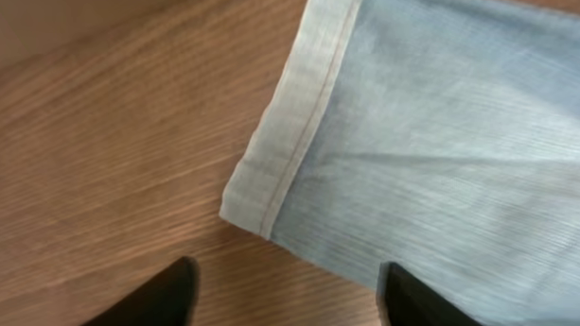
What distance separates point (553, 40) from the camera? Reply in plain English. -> 19 centimetres.
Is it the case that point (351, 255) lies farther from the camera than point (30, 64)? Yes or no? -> No.
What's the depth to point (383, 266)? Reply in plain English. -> It's 19 centimetres away.
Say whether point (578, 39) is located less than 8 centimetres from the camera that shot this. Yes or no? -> No.
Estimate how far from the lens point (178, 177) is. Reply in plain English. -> It's about 21 centimetres away.
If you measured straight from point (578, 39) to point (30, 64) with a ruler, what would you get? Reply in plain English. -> They're about 38 centimetres apart.
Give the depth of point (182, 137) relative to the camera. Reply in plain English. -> It's roughly 21 centimetres from the lens.
